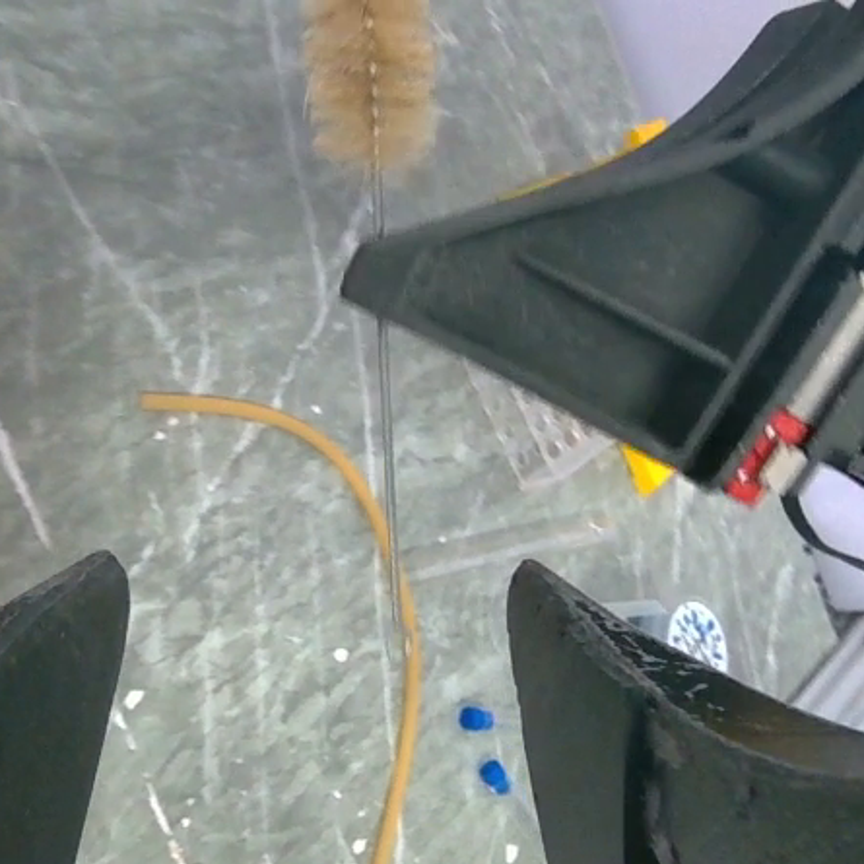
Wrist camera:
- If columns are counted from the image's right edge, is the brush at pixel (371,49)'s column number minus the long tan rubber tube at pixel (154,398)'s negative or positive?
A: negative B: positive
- A: negative
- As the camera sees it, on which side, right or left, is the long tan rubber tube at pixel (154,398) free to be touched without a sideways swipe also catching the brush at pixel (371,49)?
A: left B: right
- A: left
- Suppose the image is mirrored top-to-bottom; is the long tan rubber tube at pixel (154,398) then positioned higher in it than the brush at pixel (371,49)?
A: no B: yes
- B: yes
